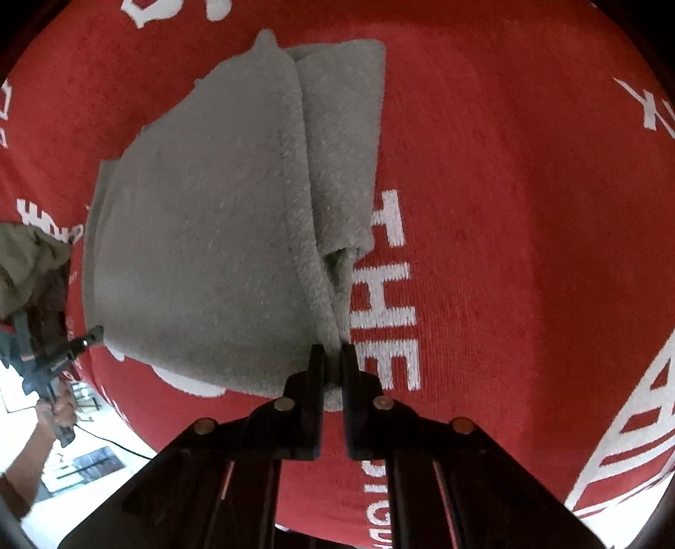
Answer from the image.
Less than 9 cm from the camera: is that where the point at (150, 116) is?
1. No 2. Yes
1
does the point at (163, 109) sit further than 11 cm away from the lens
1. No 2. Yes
2
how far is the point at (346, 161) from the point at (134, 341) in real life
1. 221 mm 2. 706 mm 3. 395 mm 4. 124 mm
1
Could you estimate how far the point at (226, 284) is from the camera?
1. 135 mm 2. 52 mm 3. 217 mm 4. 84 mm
1
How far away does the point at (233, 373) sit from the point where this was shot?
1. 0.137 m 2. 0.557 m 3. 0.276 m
1
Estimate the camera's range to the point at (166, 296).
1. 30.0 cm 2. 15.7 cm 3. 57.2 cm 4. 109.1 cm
2
